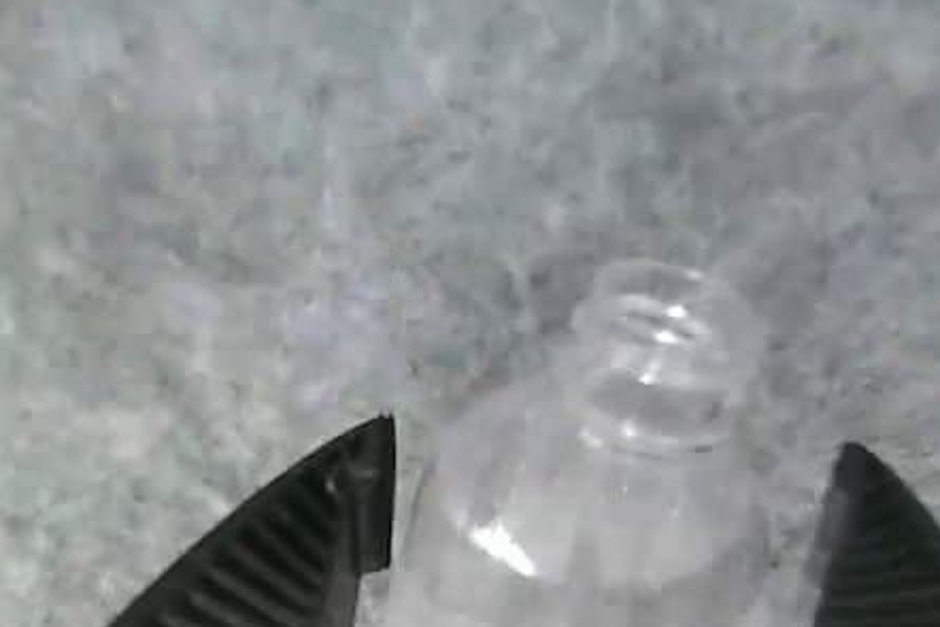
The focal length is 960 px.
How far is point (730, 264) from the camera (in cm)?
12.1
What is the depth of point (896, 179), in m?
0.114
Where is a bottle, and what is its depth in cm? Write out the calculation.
Location: (583, 566)
Edges: (416, 509), (758, 596)
Apparent size = √((758 - 416)² + (596 - 509)²) = 353 px
Physical size ≈ 5.1 cm
Distance from the camera = focal length × physical size / apparent size = 960 × 5.1 / 353 = 13.9 cm
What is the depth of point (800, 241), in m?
0.119
